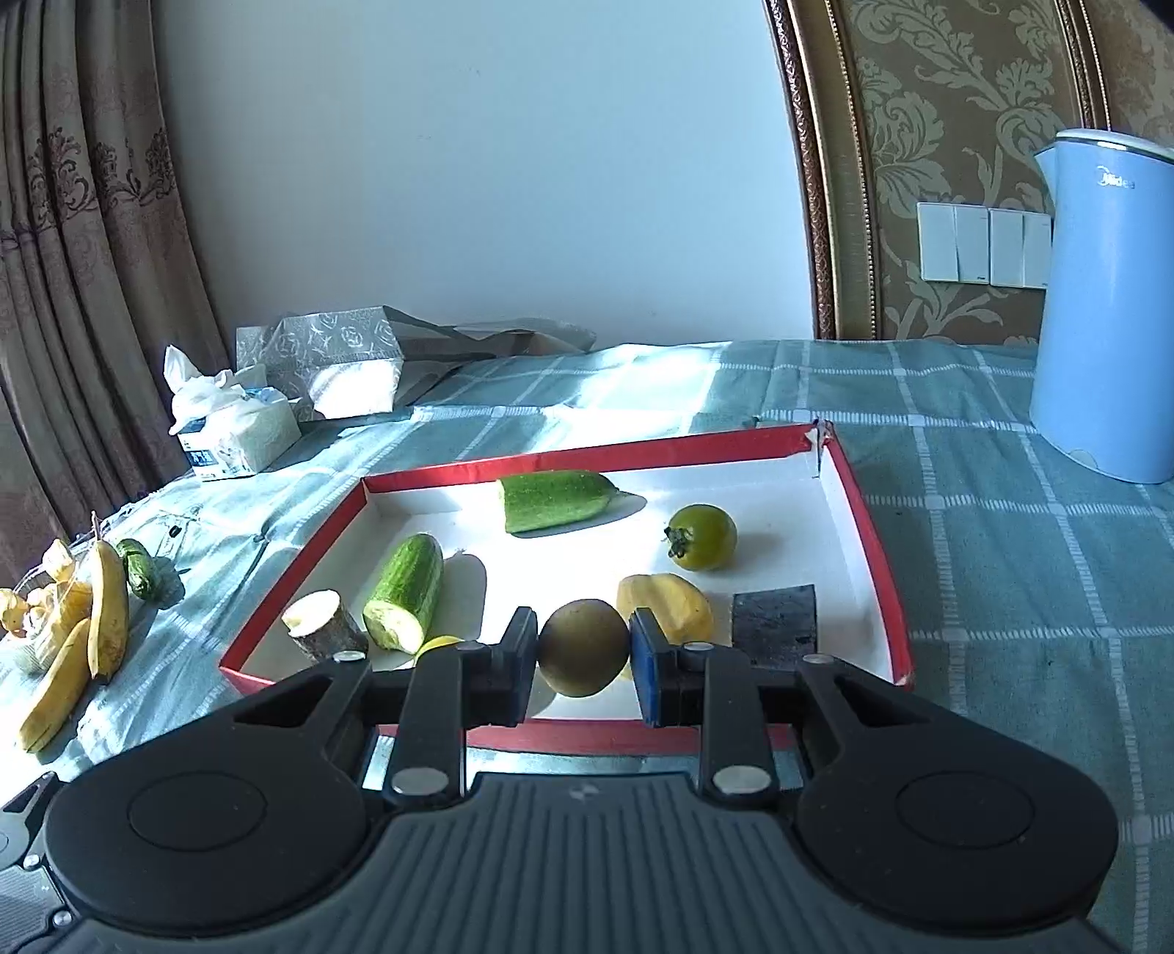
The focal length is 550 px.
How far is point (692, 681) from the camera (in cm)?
9.2
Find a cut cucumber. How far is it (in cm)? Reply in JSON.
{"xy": [397, 614], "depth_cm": 25.0}
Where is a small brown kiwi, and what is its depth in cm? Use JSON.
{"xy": [585, 641], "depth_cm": 12.4}
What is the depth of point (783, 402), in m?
0.410
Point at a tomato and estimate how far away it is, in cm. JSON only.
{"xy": [703, 534], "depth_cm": 25.5}
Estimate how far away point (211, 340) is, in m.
1.069
